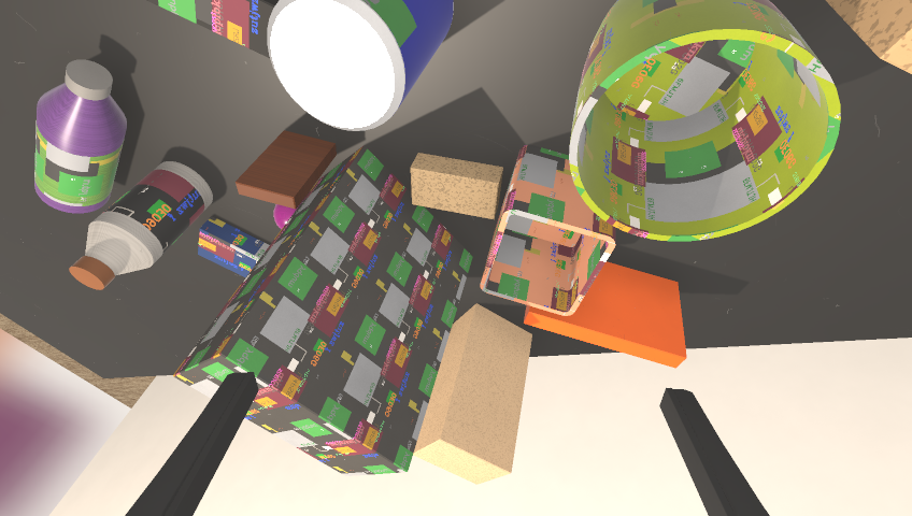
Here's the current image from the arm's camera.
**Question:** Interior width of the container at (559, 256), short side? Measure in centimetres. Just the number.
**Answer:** 6.9

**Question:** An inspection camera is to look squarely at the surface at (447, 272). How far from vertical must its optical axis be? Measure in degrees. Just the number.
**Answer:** 90

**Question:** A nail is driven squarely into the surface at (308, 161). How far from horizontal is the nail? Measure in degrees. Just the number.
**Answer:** 0

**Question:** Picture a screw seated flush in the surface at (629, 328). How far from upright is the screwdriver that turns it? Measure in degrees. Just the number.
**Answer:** 90

